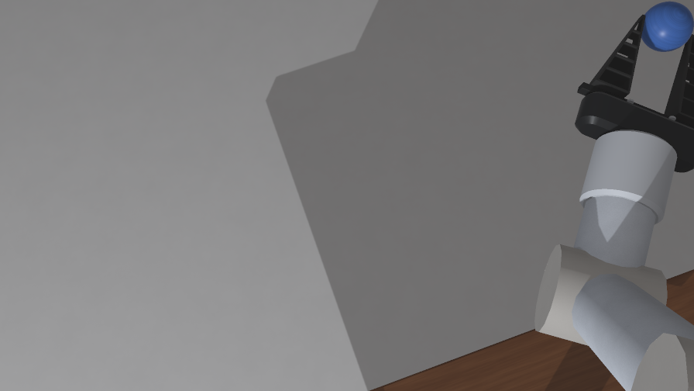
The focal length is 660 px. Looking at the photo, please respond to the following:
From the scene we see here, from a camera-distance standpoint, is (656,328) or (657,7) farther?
(657,7)

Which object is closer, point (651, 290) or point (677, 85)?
point (651, 290)

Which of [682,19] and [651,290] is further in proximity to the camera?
[682,19]

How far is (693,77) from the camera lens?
52.7cm

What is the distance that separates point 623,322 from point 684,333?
42 millimetres

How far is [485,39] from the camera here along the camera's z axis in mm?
1637

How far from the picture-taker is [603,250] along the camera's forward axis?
1.475ft

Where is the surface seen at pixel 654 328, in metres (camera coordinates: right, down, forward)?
(0.153, 0.066, 0.330)

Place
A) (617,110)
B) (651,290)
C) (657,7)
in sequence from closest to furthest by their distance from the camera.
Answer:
1. (651,290)
2. (617,110)
3. (657,7)

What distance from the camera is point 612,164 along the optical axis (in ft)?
1.547

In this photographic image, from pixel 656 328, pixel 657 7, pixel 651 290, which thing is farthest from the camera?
pixel 657 7

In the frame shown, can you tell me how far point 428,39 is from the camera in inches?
64.77

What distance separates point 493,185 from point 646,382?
1235mm

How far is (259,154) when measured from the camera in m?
1.555

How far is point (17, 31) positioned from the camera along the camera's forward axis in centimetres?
171.4

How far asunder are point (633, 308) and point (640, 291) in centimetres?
3.5

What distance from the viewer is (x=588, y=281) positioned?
17.07 inches

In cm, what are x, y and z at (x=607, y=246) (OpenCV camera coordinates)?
(17.7, 3.5, 45.0)

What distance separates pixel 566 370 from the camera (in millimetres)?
765

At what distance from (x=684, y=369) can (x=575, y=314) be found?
177 mm

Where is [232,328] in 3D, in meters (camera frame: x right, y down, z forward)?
(-0.244, 0.284, 1.412)

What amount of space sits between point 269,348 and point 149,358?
254mm

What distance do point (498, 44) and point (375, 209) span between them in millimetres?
526
